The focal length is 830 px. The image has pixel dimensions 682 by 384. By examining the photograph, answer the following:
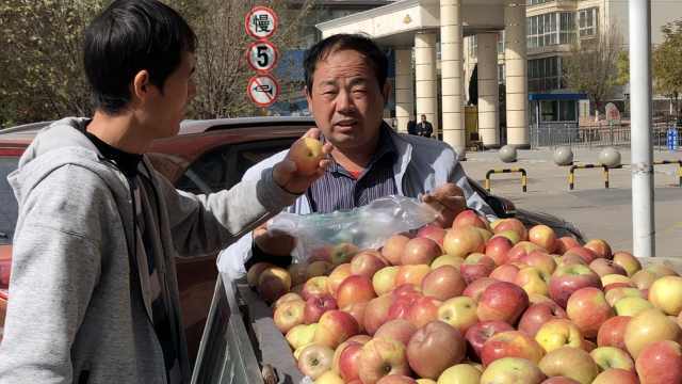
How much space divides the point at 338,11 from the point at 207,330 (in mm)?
70001

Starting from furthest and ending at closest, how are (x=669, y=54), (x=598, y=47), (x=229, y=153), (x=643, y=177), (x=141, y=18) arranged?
(x=598, y=47)
(x=669, y=54)
(x=643, y=177)
(x=229, y=153)
(x=141, y=18)

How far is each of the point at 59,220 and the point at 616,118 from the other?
44.2 meters

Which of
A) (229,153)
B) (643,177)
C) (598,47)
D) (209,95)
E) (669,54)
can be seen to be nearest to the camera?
(229,153)

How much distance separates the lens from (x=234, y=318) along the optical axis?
2635mm

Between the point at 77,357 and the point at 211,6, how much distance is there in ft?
66.8

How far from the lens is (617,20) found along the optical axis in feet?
207

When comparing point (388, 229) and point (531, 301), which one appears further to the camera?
point (388, 229)

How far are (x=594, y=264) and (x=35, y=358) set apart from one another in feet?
6.18

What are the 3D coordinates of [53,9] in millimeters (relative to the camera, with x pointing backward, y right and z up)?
(-18797, -6529, 4155)

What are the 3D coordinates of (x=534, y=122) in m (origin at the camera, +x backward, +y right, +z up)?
(-57.31, 13.41, 4.84)

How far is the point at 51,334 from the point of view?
6.21 feet

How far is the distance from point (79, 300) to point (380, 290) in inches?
47.2

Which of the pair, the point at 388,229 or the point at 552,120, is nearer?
the point at 388,229

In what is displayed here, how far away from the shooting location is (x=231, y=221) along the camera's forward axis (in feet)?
9.32

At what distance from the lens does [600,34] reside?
61.3 metres

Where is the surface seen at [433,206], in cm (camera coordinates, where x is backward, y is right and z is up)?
(-335, 37, -6)

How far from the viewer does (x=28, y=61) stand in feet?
62.8

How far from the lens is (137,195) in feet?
7.40

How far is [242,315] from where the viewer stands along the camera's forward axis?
9.07ft

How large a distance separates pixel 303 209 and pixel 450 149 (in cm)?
70

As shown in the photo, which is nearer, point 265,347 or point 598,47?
point 265,347

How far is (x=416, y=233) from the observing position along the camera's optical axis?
331 centimetres
